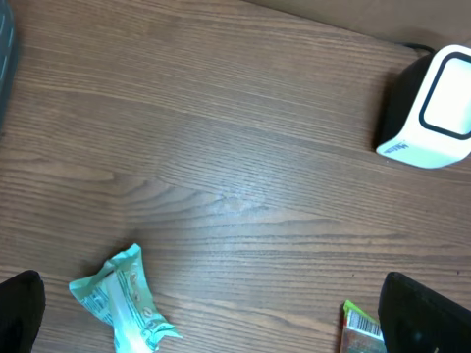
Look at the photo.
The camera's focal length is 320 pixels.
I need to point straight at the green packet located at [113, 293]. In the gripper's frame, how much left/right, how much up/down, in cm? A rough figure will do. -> 9 cm to the left / 17 cm down
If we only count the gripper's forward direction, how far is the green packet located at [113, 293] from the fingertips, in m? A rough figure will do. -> around 0.16 m
